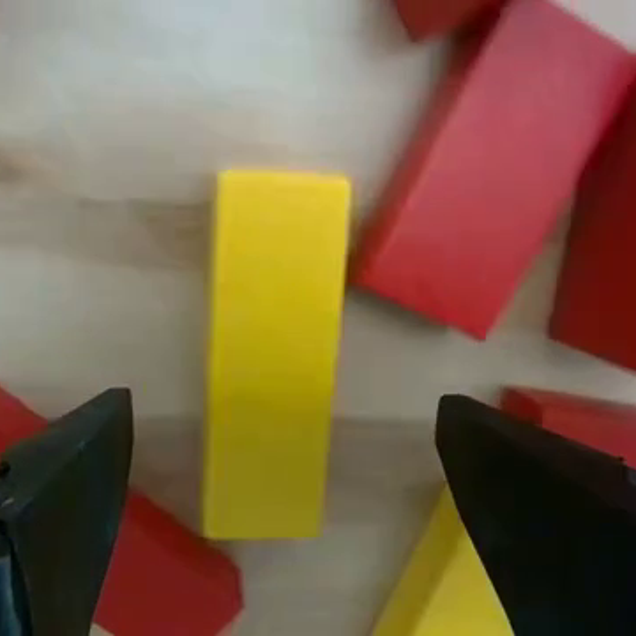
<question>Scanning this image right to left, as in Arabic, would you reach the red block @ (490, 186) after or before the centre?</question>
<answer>before</answer>
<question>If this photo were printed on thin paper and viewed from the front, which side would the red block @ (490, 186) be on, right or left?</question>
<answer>right</answer>
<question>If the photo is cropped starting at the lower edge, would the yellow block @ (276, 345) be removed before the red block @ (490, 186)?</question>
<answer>yes</answer>
